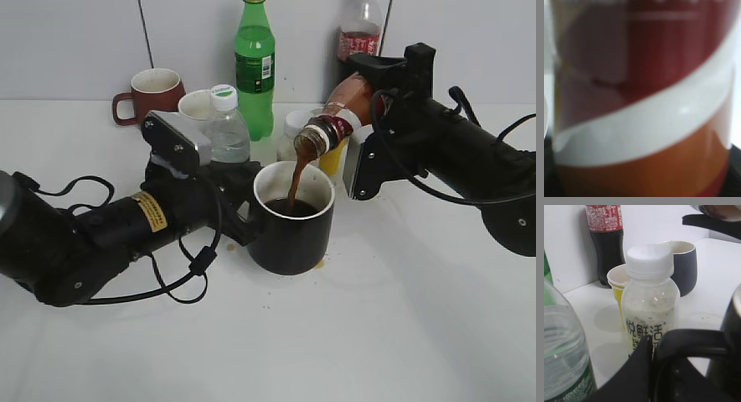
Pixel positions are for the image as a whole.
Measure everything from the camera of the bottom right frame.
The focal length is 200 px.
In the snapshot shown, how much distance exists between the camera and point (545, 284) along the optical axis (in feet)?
0.406

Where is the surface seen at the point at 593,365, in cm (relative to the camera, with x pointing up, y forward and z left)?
(-7.5, 25.5, 6.0)

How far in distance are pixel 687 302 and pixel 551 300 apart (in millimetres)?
262

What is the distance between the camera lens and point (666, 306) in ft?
0.548

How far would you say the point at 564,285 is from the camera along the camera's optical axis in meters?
0.409

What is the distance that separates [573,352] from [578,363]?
11 millimetres

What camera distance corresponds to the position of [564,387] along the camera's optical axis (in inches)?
5.42

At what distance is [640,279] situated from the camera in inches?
6.29

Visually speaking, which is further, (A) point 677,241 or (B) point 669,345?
(A) point 677,241

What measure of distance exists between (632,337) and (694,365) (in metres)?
0.099

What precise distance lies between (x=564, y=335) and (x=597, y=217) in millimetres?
275

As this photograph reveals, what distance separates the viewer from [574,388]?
144 mm

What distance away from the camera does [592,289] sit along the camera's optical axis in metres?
0.420

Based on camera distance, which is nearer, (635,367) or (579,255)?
(635,367)

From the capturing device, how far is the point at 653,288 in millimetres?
164

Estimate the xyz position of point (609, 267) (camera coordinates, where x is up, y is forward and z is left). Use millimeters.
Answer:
(71, 401, 66)
